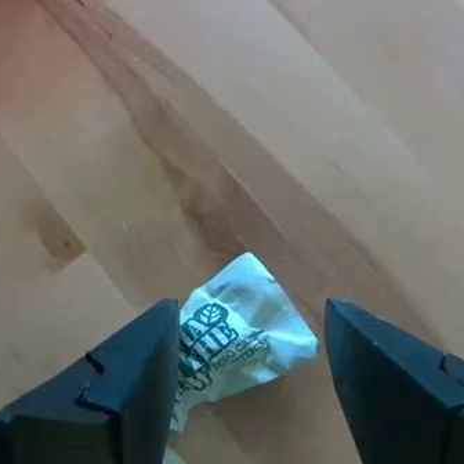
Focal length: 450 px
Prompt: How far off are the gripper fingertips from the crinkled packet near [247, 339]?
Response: 5 millimetres away.

